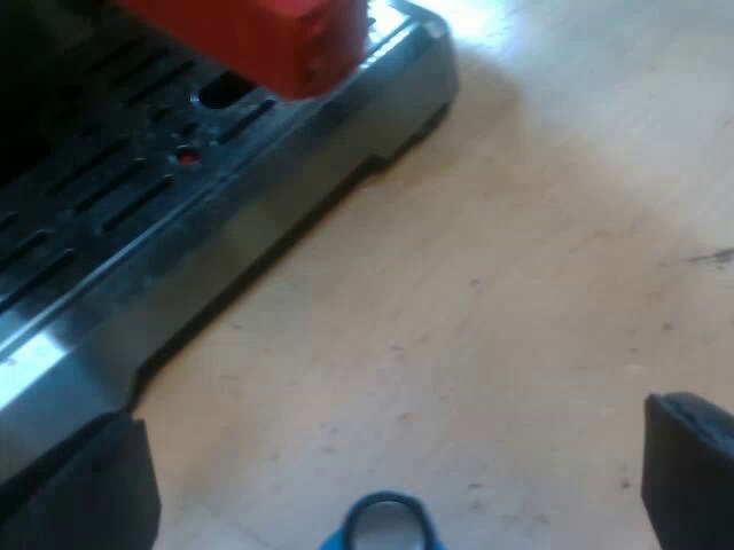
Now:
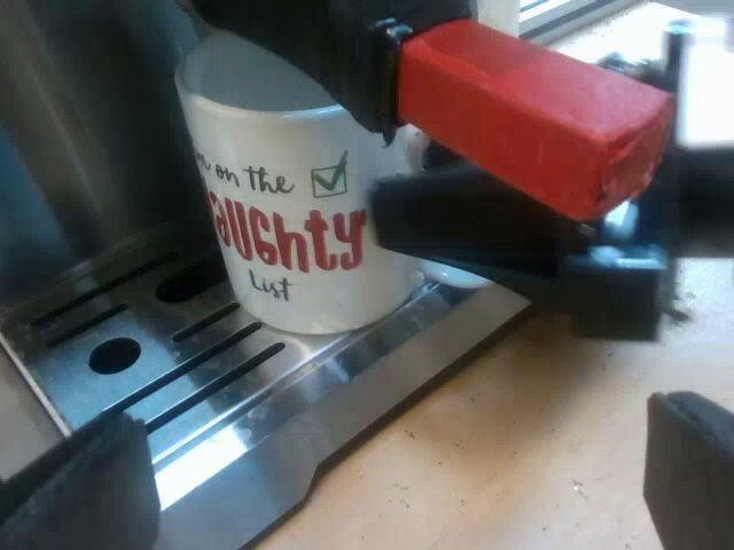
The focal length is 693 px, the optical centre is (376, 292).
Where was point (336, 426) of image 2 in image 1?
[150, 328]
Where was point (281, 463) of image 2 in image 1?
[94, 374]
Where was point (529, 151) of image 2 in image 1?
[232, 30]
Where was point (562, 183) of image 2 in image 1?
[269, 64]
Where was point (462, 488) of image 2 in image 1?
[291, 367]
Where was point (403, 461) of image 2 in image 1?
[230, 350]
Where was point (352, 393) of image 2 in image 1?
[162, 293]
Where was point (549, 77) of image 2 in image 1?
out of view
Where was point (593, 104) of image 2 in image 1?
out of view
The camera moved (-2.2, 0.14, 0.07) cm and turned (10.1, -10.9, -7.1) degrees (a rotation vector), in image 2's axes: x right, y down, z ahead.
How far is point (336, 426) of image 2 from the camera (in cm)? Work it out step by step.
In image 1: (150, 328)
Lens distortion: small
Corrected for the turn = (150, 328) rotated by (-10.1, 10.9, 7.1) degrees = (276, 429)
Parallax in x = 276 − 336 = -60 px
Pixels from centre = 276 − 376 = -100 px
Depth = (focal length × move right − pixels from centre × move ahead) / parallax = (693 × (-2.2) − (-100) × 0.07) / (-60) = (-1524.6 − (-7)) / (-60) = -1517.6 / (-60) = 25.3 cm
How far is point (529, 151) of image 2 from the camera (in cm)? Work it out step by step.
In image 1: (232, 30)
Lens distortion: small
Corrected for the turn = (232, 30) rotated by (-10.1, 10.9, 7.1) degrees = (393, 159)
Parallax in x = 393 − 529 = -136 px
Pixels from centre = 393 − 376 = 17 px
Depth = (focal length × move right − pixels from centre × move ahead) / parallax = (693 × (-2.2) − 17 × 0.07) / (-136) = (-1524.6 − 1.19) / (-136) = -1525.79 / (-136) = 11.2 cm
